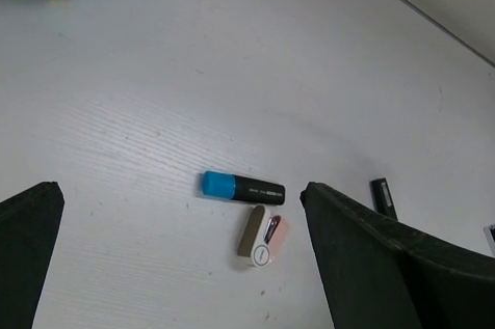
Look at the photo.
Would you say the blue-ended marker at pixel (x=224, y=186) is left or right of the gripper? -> To bring the tool in line with the blue-ended marker at pixel (x=224, y=186), nudge it right.
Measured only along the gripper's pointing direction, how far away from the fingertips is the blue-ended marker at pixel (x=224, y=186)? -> The approach depth from the fingertips to the blue-ended marker at pixel (x=224, y=186) is about 15.2 centimeters.
